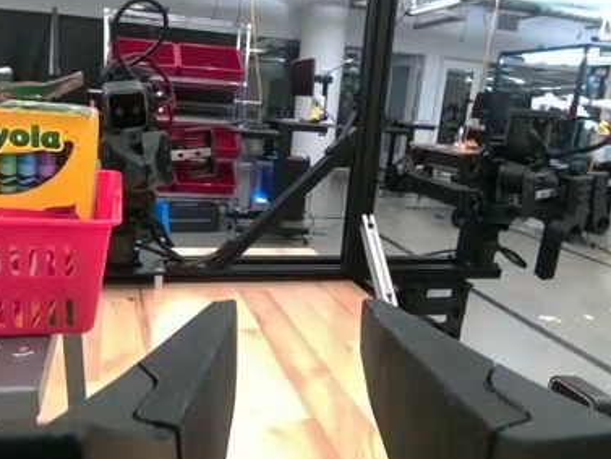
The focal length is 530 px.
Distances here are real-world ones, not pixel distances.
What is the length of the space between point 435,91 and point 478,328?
3390mm

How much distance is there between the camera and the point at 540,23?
17.981 feet

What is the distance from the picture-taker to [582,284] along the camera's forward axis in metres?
3.85

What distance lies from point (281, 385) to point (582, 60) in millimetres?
5683

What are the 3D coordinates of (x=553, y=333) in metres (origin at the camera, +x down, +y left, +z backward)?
(0.556, -1.315, -2.931)

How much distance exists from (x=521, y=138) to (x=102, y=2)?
4.91 metres

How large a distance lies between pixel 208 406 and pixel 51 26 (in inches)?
195.55

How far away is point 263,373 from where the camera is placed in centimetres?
52.7

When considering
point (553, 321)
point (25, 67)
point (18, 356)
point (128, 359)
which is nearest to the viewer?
point (18, 356)

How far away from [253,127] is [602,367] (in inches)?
111.62

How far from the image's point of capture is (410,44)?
550.0cm

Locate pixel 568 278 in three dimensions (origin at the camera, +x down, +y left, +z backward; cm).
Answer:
(35.5, -189.2, -399.8)

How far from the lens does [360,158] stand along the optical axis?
804 millimetres

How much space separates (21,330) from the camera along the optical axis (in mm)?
218

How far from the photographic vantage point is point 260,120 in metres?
4.30

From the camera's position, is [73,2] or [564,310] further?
[73,2]

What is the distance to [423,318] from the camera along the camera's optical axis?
0.90 meters

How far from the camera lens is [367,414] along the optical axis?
477mm

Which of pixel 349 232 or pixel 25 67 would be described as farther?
pixel 25 67

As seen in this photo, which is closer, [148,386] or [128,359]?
[148,386]

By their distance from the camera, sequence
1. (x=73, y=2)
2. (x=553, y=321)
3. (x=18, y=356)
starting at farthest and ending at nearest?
(x=73, y=2) > (x=553, y=321) > (x=18, y=356)

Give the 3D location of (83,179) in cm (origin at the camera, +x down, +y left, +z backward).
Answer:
(-2.1, 9.4, -21.4)

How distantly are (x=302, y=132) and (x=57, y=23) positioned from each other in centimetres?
227.2
